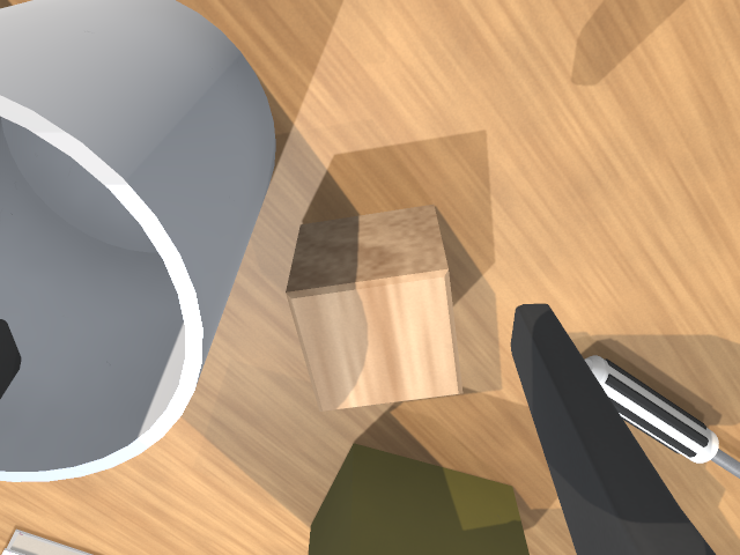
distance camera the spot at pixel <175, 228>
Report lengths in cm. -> 10
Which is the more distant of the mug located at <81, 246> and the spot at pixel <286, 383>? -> spot at pixel <286, 383>
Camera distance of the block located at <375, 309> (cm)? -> 16
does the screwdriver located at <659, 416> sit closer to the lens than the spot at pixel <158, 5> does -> No.
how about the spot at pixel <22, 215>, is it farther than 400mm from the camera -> No.
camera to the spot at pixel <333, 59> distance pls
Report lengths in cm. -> 17
